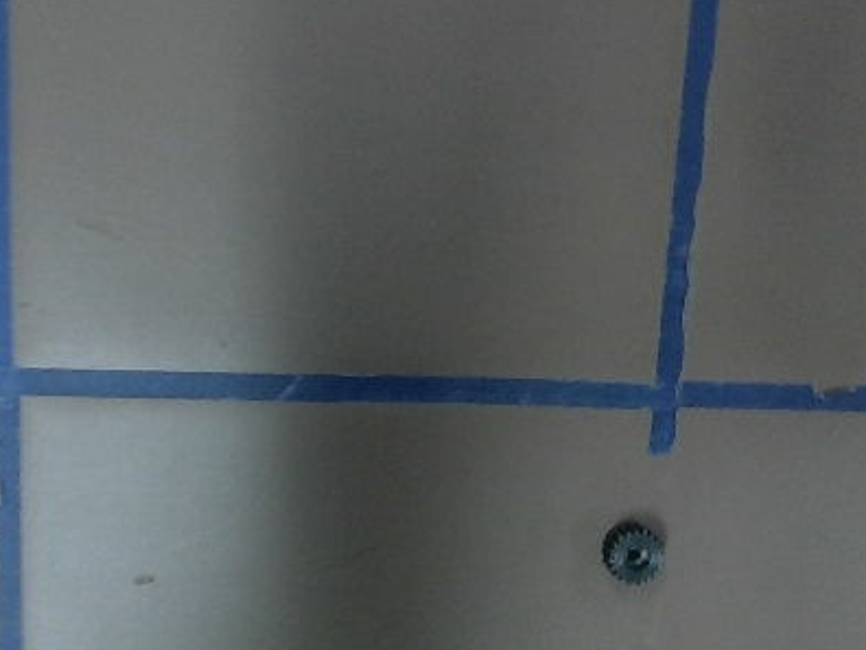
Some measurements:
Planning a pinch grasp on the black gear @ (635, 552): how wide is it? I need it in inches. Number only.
0.9
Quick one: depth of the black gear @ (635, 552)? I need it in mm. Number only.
385
